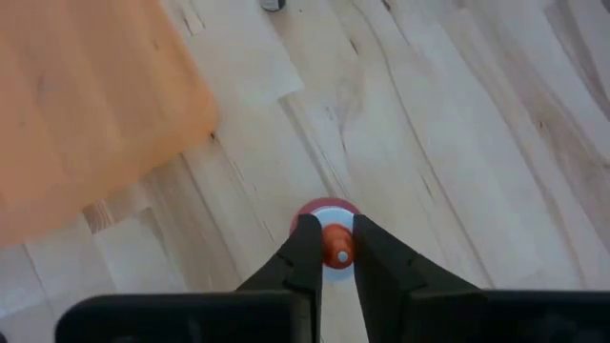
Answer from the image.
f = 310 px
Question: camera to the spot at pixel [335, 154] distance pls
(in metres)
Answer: 0.215 m

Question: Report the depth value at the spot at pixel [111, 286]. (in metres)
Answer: 0.207 m

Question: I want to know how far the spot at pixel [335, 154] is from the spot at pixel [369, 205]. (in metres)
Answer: 0.042 m

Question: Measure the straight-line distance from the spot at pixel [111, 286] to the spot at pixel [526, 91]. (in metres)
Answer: 0.319 m

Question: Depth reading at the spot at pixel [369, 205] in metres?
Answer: 0.212 m

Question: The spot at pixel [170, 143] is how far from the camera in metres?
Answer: 0.215 m

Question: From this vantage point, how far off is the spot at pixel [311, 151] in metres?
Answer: 0.215 m

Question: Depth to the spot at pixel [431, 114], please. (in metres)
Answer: 0.217 m

